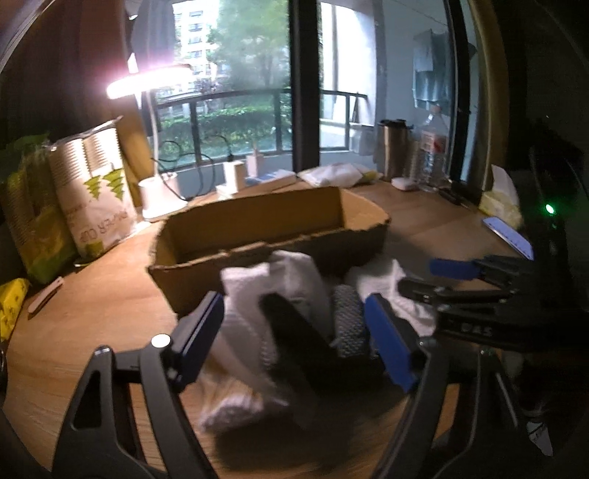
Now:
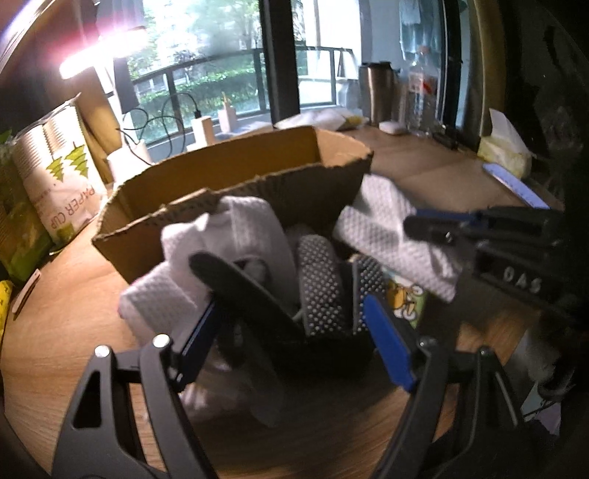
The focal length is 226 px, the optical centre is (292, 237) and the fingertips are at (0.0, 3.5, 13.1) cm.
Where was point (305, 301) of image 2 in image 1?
[339, 333]
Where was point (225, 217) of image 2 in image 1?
[276, 266]
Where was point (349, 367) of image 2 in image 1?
[367, 384]
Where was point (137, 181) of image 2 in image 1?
[181, 218]
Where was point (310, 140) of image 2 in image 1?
[335, 199]
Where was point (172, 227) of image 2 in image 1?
[234, 270]
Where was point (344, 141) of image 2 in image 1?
[366, 204]
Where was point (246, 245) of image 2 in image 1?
[295, 290]
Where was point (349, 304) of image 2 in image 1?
[369, 337]
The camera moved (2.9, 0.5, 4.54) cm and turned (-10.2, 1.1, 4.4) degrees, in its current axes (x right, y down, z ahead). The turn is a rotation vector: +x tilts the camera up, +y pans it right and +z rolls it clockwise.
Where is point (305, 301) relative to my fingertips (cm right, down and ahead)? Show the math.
Same point in image 1: (339, 333)
Lens distortion: too large to triangulate
Depth by eye ≈ 11.7 cm
Right of the camera = (x − centre x) × depth ÷ focal length = (305 − 292) × 11.7 ÷ 226 = 0.7 cm
Down from the camera = (y − centre y) × depth ÷ focal length = (301 − 237) × 11.7 ÷ 226 = 3.3 cm
Offset = (right, down, depth) − fingertips = (0.7, 3.3, 11.7) − (0.0, 3.5, 13.1) = (0.7, -0.2, -1.4) cm
Would the fingertips close on that exact spot? yes
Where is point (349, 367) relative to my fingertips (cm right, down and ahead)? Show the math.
Same point in image 1: (367, 384)
Lens distortion: too large to triangulate
Depth by eye ≈ 11.4 cm
Right of the camera ≈ 3.4 cm
Down from the camera ≈ 7.7 cm
Offset = (right, down, depth) − fingertips = (3.4, 7.7, 11.4) − (0.0, 3.5, 13.1) = (3.4, 4.2, -1.7) cm
Would the fingertips close on that exact spot? no
